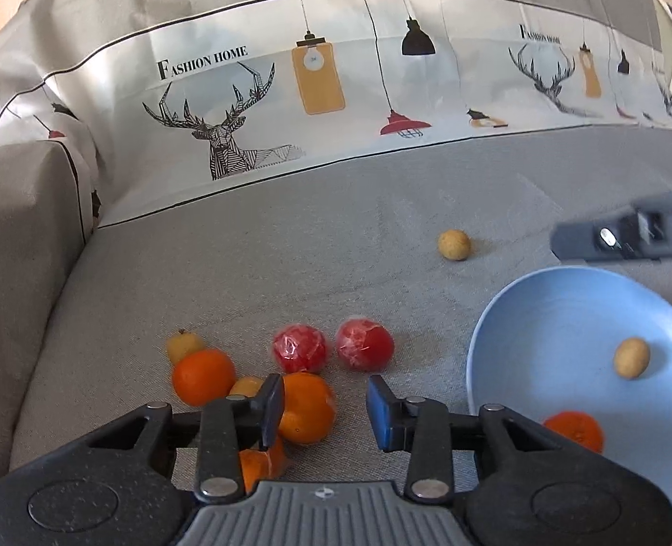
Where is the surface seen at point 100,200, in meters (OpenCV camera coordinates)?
(-0.320, -0.105, 0.410)

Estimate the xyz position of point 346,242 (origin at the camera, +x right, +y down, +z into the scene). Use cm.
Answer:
(0.9, -2.6, 30.8)

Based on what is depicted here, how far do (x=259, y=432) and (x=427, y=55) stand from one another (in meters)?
0.575

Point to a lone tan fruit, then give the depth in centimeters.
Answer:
[454,245], 27.3 centimeters

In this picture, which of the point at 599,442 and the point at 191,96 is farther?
the point at 191,96

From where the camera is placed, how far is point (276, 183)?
39.7cm

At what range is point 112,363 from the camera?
0.219 m

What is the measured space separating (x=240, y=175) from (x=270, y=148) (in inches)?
2.53

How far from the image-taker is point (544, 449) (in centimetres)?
6.8

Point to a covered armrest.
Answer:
[5, 245]

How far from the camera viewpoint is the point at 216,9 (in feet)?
1.250

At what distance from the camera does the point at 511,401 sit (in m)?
0.176

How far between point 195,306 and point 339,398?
0.443ft

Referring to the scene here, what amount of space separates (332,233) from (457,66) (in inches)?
16.10

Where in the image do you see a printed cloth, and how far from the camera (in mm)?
(337,86), 475 mm

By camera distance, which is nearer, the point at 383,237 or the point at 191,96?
the point at 383,237

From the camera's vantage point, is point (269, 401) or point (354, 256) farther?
point (354, 256)

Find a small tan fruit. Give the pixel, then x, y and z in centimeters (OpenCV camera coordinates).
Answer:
[631, 357], at (18.5, 4.8, 16.3)

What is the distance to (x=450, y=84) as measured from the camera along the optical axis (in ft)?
1.657

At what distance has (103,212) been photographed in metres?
0.401

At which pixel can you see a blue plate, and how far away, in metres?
(554, 312), 0.216 metres

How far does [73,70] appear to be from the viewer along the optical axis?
34.1cm
